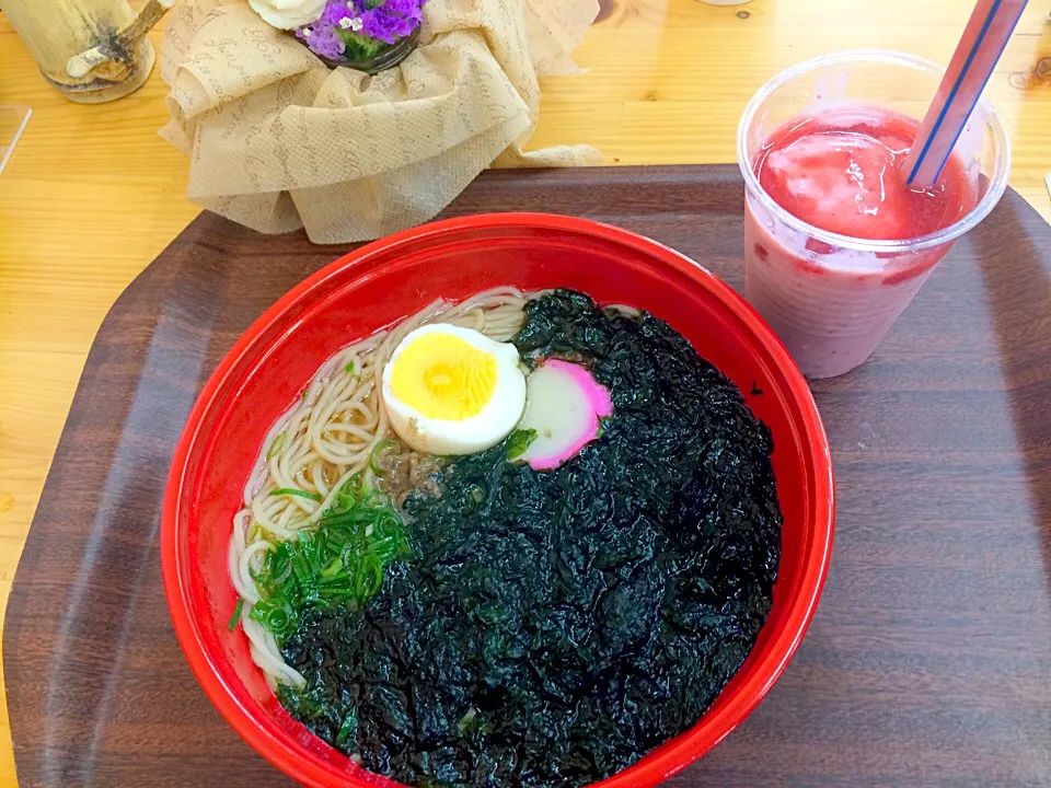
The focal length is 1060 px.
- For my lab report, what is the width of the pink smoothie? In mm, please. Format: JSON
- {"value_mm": 81}
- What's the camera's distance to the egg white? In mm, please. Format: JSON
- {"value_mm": 345}
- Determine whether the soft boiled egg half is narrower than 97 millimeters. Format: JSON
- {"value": true}
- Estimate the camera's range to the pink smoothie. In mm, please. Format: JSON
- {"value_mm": 304}
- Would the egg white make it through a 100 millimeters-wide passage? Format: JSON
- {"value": true}
